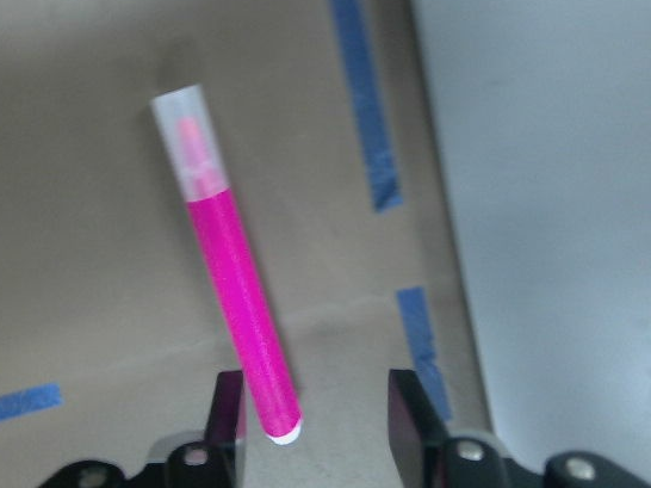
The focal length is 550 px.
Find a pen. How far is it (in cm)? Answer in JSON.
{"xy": [180, 111], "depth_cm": 18.0}
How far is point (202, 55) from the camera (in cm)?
18.3
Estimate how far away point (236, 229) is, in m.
0.192
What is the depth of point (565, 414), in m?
0.209
